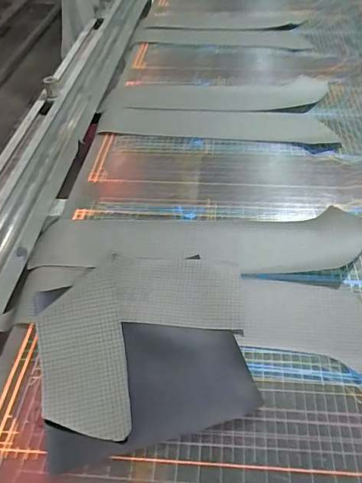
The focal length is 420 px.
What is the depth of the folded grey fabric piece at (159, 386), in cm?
44.7
